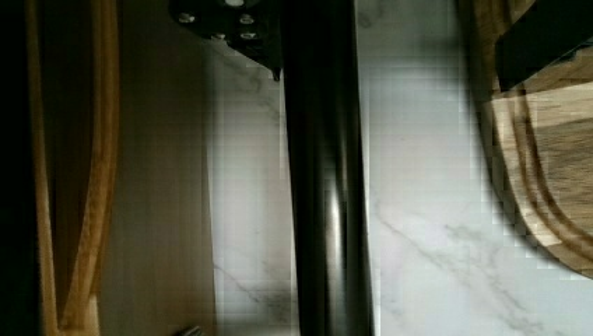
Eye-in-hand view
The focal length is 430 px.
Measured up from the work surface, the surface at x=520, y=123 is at 1.5 cm.
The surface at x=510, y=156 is 1.7 cm above the work surface.
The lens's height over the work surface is 20.2 cm.
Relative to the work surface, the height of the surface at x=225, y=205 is 0.0 cm.
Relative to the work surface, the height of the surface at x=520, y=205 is 1.7 cm.
